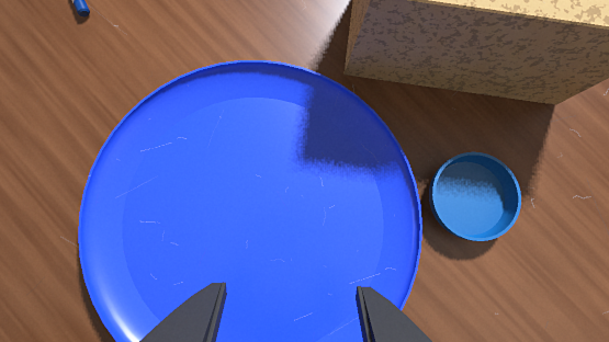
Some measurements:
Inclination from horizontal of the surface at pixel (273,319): 0 deg
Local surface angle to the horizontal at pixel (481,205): 0 deg
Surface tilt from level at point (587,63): 90 deg
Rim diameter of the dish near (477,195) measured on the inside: 47 mm
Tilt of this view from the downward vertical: 12 deg
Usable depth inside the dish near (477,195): 10 mm
